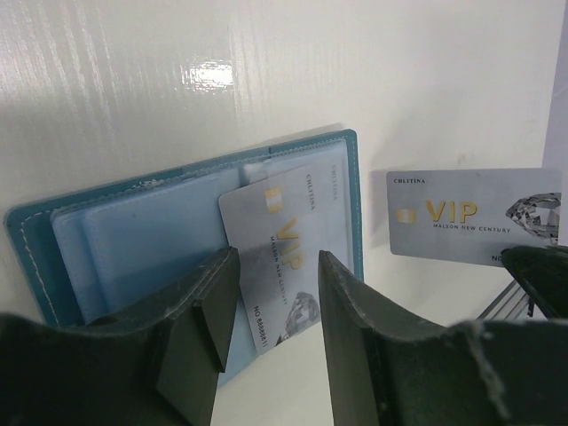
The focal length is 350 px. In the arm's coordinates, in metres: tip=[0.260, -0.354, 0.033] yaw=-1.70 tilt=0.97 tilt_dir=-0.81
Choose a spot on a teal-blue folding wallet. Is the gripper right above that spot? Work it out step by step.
Teal-blue folding wallet: at (53, 240)
Going straight down, the gripper lands at: (251, 245)
Offset right in the picture ≈ -0.076 m
Offset up in the picture ≈ 0.013 m
Picture right, in the arm's axes = (cos(yaw), sin(yaw)) = (cos(-1.70), sin(-1.70)) = (-0.129, -0.992)
Picture up, in the arm's axes = (-sin(yaw), cos(yaw)) = (0.992, -0.129)
Move = offset right × picture right + offset up × picture up = -0.076 × (-0.129, -0.992) + 0.013 × (0.992, -0.129) = (0.023, 0.074) m
Goal = tip + move = (0.260, -0.354) + (0.023, 0.074) = (0.283, -0.280) m
Length of the move = √(0.023² + 0.074²) = 0.077 m
Lined up (within 0.02 m)? 0.077 ≥ 0.02, so no
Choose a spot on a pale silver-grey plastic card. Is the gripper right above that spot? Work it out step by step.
Pale silver-grey plastic card: at (470, 217)
Going straight down, the gripper lands at: (251, 245)
Offset right in the picture ≈ 0.104 m
Offset up in the picture ≈ 0.008 m
Picture right, in the arm's axes = (cos(yaw), sin(yaw)) = (cos(-1.70), sin(-1.70)) = (-0.129, -0.992)
Picture up, in the arm's axes = (-sin(yaw), cos(yaw)) = (0.992, -0.129)
Move = offset right × picture right + offset up × picture up = 0.104 × (-0.129, -0.992) + 0.008 × (0.992, -0.129) = (-0.005, -0.104) m
Goal = tip + move = (0.260, -0.354) + (-0.005, -0.104) = (0.255, -0.458) m
Length of the move = √((-0.005)² + (-0.104)²) = 0.104 m
Lined up (within 0.02 m)? 0.104 ≥ 0.02, so no
